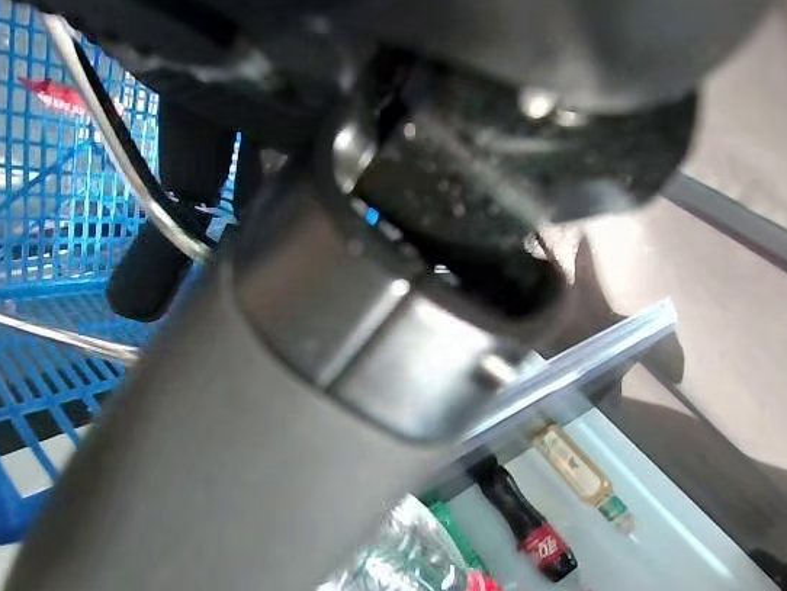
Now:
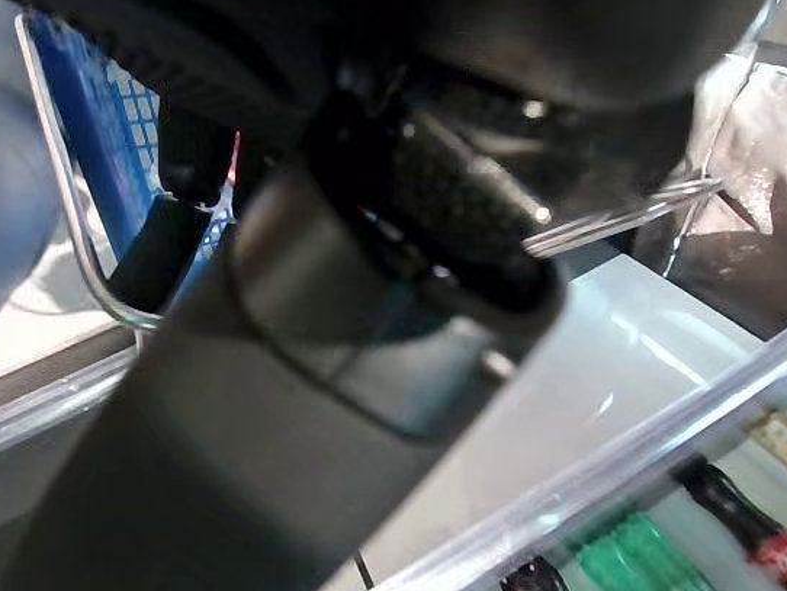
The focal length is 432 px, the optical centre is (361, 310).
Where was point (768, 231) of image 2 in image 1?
[571, 281]
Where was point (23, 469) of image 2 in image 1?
out of view
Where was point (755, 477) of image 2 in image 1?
[532, 478]
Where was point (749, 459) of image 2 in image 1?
[530, 464]
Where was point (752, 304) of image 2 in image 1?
[553, 339]
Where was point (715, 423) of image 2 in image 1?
[501, 422]
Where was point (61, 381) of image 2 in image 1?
out of view
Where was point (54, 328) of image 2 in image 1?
out of view
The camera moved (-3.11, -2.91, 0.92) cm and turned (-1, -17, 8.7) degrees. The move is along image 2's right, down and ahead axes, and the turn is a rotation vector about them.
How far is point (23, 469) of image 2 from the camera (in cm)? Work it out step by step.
Same point in image 1: out of view, so can't triangulate
Depth ≈ 59.0 cm
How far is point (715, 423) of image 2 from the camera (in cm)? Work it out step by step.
Same point in image 1: (501, 422)
Lens distortion: small
Without the rotation = (501, 422) rotated by (1, 17, -8.7) degrees = (680, 395)
Disparity in x = 680 - 715 = -35 px
Pixels from centre = 680 - 361 = 319 px
Depth = (focal length · move right - pixels from centre · move ahead) / disparity = (432 · (-3.11) - 319 · 0.92) / (-35) = (-1343.52 - 293.48) / (-35) = -1637 / (-35) = 46.8 cm
